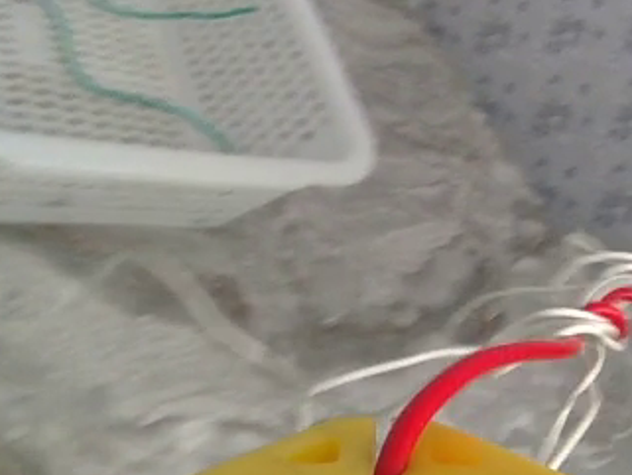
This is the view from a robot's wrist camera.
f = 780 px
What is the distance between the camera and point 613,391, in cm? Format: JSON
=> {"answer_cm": 61.7}
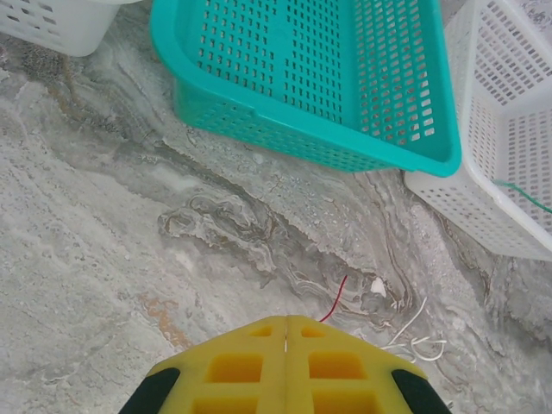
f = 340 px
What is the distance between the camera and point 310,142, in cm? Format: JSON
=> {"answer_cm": 26.9}
